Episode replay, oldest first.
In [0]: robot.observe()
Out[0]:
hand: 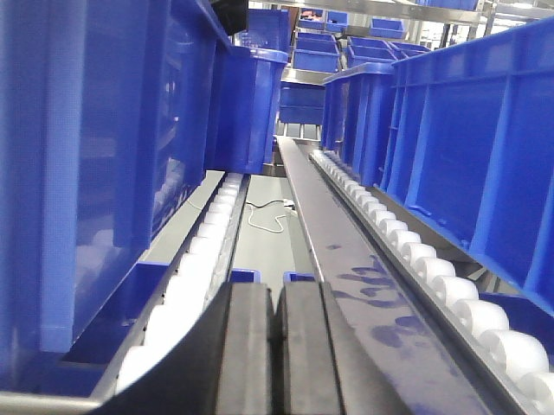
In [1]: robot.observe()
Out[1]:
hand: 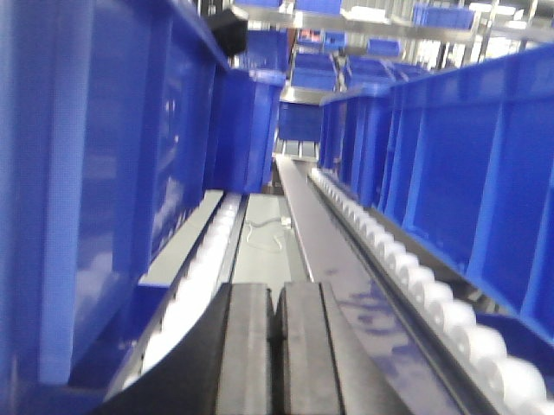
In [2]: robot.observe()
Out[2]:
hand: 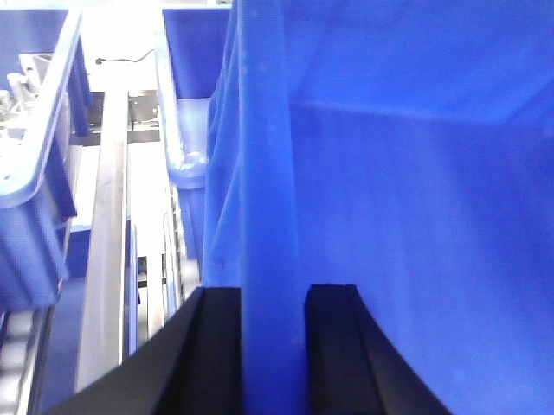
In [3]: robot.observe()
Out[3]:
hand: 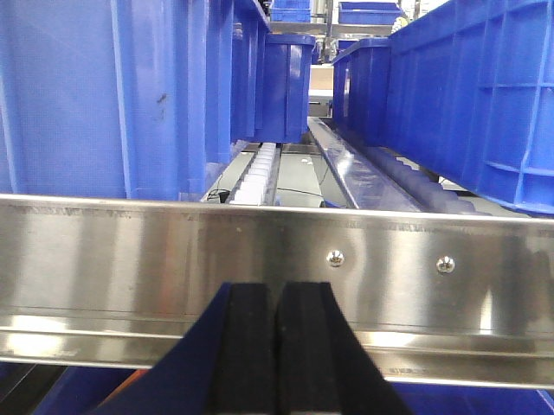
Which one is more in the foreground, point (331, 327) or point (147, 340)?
point (331, 327)
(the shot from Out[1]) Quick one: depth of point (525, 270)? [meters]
approx. 0.267m
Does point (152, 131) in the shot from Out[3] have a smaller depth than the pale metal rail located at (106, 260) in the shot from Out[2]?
yep
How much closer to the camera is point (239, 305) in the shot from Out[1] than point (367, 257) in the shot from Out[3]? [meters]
0.138m
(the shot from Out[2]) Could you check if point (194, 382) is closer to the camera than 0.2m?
yep
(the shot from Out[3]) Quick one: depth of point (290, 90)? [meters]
approx. 0.773m
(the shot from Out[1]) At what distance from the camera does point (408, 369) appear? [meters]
approx. 0.241m
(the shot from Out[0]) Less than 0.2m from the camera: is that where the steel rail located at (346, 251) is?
nope
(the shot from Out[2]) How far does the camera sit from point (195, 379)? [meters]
approx. 0.079m
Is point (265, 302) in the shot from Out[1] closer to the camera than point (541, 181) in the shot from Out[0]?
yep
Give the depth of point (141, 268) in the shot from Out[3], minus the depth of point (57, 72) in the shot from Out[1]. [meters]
0.082m
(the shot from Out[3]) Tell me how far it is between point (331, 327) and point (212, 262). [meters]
approx. 0.149m
